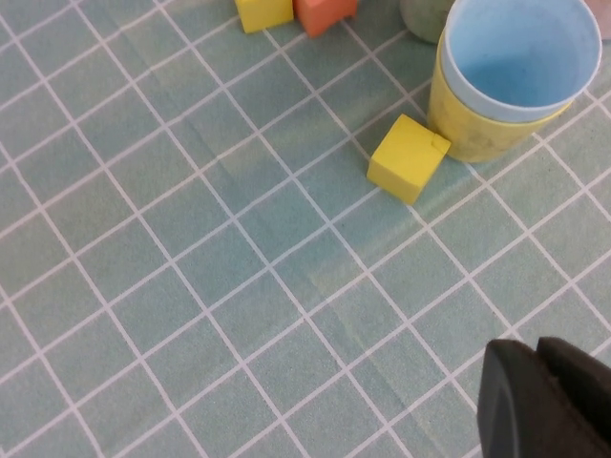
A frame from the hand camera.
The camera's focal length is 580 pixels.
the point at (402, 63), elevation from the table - 0mm
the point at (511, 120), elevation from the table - 87mm
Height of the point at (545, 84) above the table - 50mm
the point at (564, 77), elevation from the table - 71mm
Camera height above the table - 356mm
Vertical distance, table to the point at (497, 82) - 20mm
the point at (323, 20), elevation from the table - 15mm
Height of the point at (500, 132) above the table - 72mm
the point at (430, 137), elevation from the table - 35mm
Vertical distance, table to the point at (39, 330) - 0mm
